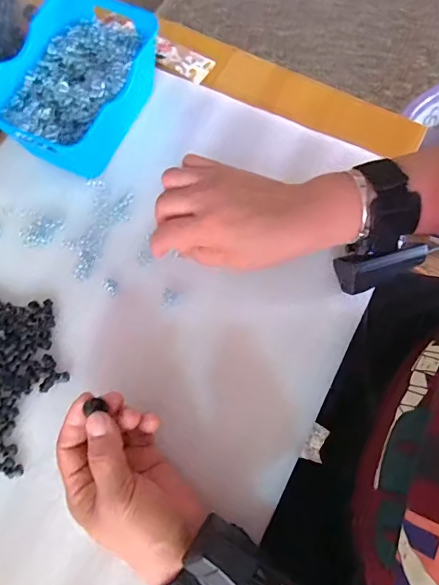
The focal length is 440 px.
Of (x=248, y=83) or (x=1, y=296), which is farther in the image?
(x=248, y=83)

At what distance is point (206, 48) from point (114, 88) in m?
0.149

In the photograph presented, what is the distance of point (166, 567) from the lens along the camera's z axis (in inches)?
10.23

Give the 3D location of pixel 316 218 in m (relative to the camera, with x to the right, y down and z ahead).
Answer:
(0.070, -0.053, 0.319)

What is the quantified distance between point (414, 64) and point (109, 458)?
1192mm

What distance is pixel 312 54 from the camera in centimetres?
112.2

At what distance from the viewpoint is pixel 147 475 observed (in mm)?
299

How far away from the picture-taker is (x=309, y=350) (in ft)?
1.179

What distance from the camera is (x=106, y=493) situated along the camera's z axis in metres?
0.265

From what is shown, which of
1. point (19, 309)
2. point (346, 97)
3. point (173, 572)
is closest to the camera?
point (173, 572)

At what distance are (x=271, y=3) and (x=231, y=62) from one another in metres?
0.863

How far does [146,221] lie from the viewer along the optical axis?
1.316ft

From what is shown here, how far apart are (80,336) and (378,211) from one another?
253mm

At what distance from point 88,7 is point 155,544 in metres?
0.447

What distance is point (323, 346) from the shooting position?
358mm

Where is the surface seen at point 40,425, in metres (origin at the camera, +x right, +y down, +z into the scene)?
(-0.142, 0.107, 0.342)

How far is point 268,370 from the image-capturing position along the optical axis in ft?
1.178

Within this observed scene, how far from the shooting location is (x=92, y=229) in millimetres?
397

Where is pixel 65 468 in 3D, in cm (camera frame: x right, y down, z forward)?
(-10.5, 12.0, 29.1)

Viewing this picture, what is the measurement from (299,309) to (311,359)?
4.3 centimetres

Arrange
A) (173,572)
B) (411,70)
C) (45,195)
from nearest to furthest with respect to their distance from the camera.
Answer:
1. (173,572)
2. (45,195)
3. (411,70)

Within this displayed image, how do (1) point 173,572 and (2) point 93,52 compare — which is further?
(2) point 93,52

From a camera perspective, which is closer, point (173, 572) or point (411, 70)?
point (173, 572)
